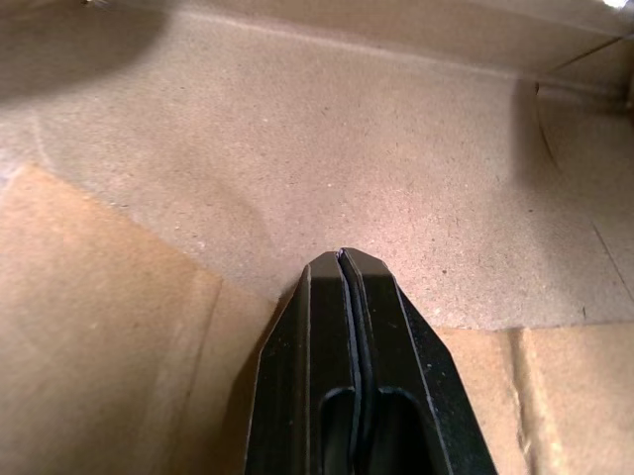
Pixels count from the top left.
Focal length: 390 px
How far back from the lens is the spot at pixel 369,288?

Approx. 74 mm

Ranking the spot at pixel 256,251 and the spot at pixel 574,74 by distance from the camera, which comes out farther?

The spot at pixel 574,74

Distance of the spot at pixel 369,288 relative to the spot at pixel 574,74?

Approx. 145 mm

